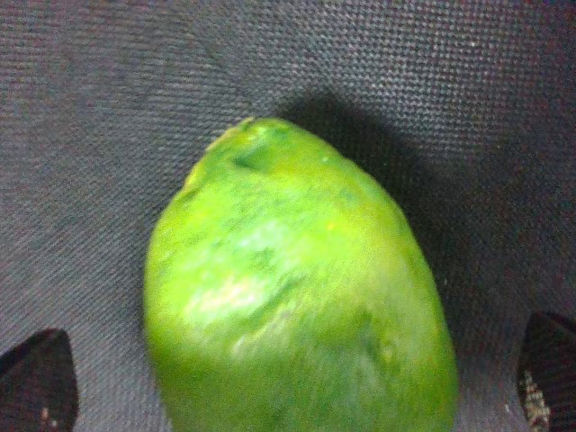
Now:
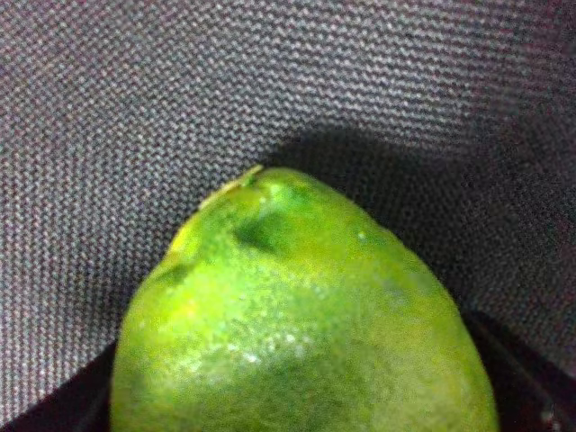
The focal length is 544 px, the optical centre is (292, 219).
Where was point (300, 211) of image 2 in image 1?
moved
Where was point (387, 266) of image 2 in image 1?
moved
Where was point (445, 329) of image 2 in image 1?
moved
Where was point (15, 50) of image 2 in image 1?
out of view
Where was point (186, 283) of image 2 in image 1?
moved
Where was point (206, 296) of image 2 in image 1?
moved
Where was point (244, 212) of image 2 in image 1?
moved
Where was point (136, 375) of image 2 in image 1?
moved
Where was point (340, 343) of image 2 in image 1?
moved
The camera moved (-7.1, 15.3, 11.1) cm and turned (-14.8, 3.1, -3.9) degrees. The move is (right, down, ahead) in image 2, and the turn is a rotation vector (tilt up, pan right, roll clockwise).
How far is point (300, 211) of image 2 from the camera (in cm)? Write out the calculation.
Same point in image 1: it moved, so can't triangulate
Depth ≈ 8.5 cm
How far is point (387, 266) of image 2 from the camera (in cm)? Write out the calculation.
Same point in image 1: it moved, so can't triangulate
Depth ≈ 8.4 cm
